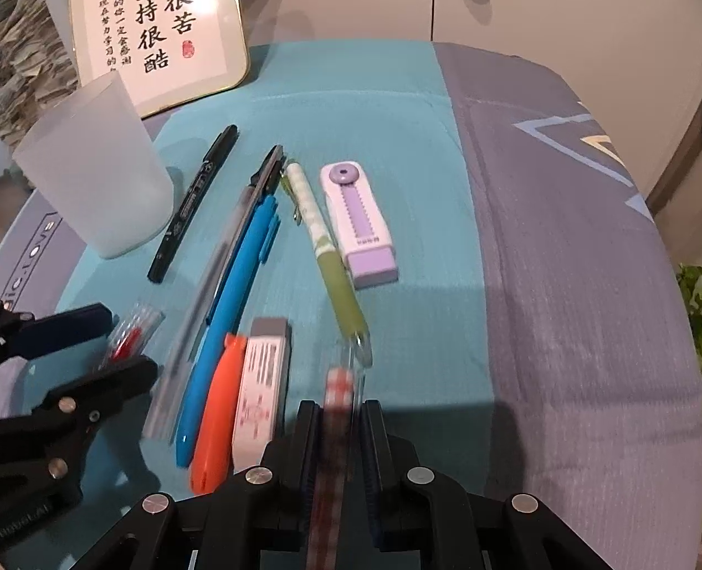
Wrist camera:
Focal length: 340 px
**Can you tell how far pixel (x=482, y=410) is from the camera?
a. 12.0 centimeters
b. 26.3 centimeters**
a.

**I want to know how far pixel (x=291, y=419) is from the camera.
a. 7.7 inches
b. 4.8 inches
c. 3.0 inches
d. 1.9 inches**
b.

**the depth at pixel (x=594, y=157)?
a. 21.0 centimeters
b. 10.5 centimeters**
a.

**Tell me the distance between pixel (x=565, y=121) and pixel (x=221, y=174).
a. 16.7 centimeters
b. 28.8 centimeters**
b.

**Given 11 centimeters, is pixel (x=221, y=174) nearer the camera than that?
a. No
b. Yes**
a.

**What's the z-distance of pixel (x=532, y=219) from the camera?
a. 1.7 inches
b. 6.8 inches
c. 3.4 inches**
b.

